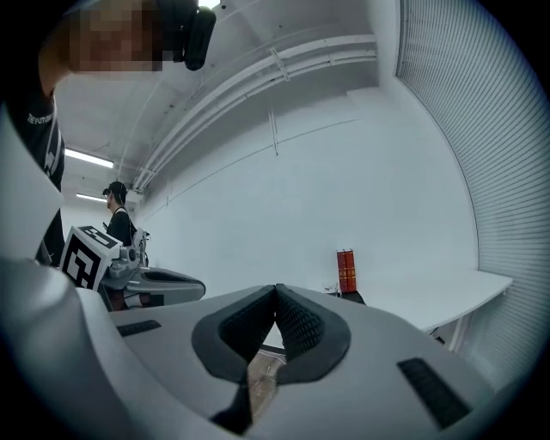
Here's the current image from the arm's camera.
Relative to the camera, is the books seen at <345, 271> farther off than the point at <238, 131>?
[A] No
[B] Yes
[A]
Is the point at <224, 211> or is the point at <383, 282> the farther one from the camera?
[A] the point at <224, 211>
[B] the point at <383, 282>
[A]
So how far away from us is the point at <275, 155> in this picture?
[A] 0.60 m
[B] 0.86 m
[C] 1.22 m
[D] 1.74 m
[C]
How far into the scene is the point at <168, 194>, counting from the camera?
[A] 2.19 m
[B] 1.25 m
[A]
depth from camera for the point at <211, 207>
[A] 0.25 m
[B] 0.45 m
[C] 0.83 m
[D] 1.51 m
[D]
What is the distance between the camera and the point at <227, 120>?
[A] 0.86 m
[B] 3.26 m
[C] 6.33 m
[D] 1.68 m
[D]
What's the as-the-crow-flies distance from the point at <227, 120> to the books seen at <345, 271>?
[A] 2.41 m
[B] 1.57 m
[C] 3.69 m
[A]
